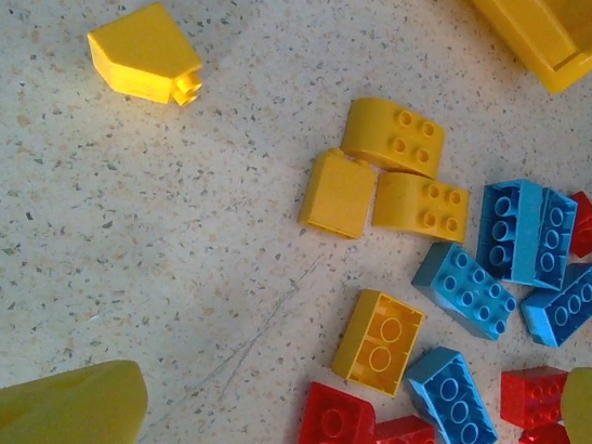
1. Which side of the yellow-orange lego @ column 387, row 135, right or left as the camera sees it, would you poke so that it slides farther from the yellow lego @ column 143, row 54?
left
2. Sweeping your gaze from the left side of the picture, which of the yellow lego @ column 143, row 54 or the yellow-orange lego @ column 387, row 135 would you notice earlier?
the yellow lego
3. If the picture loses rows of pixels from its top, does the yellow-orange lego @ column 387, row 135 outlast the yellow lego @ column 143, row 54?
yes
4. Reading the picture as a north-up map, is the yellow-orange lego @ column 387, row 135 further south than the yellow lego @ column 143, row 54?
yes
